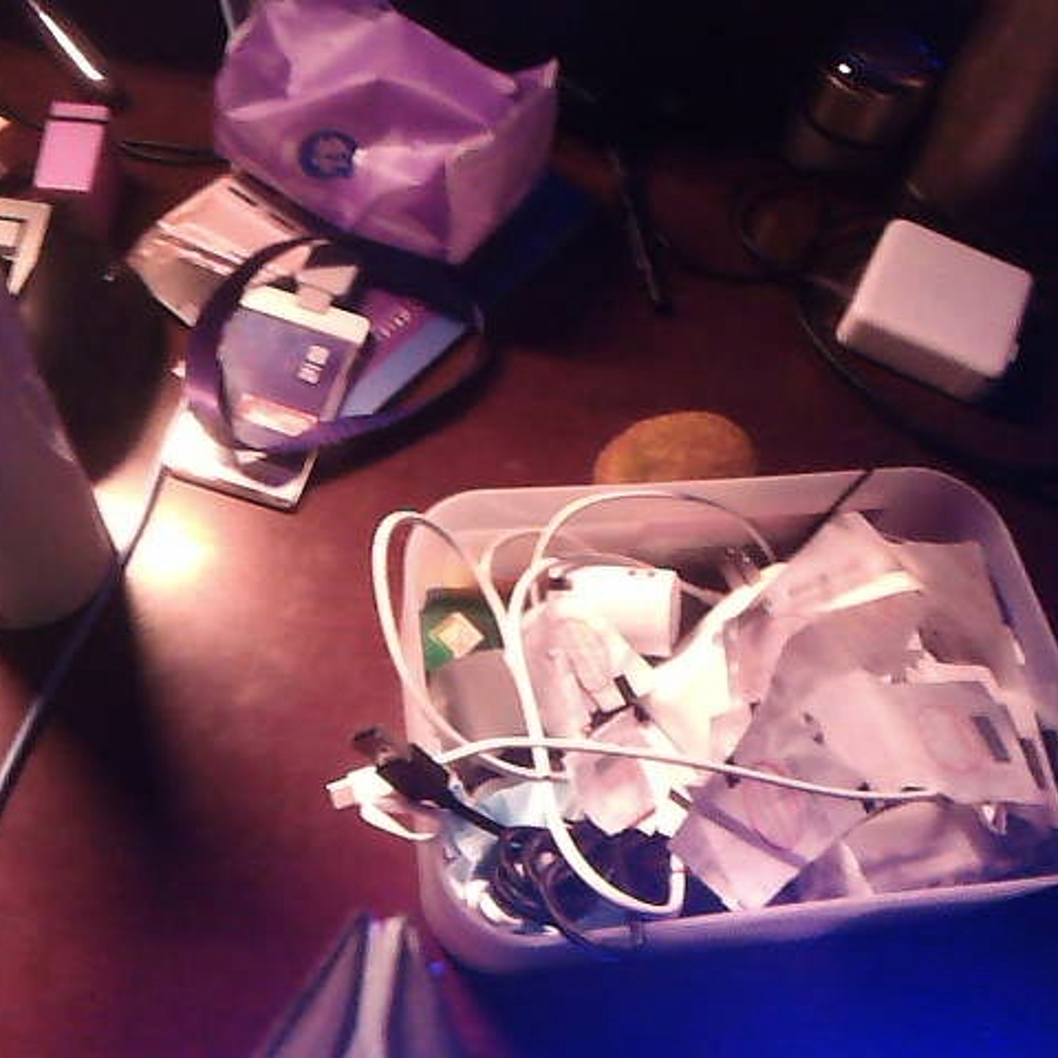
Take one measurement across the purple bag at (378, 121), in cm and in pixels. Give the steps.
True size ≈ 15.0 cm
Edges: (223, 65), (536, 178)
Apparent size = √((536 - 223)² + (178 - 65)²) = 333 px
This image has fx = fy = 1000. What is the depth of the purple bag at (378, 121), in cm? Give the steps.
Distance from the camera = focal length · true size / apparent size = 1000 · 15.0 / 333 = 45.0 cm
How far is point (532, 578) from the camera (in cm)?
35.2
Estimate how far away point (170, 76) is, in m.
0.563
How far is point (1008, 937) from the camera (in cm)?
38.3
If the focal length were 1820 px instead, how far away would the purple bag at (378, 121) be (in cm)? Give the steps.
Distance from the camera = focal length · true size / apparent size = 1820 · 15.0 / 333 = 82.0 cm
